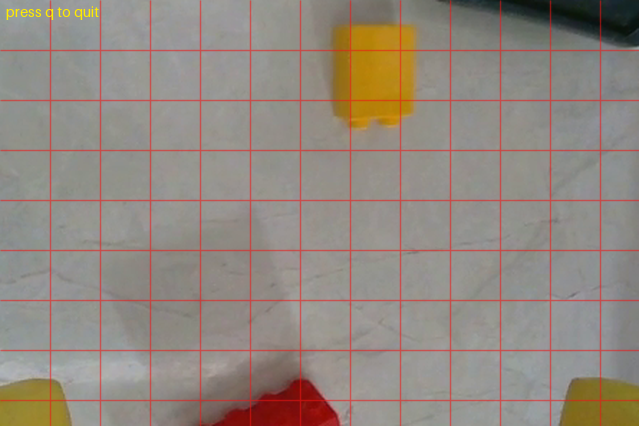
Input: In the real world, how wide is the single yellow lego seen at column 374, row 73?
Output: 36 mm
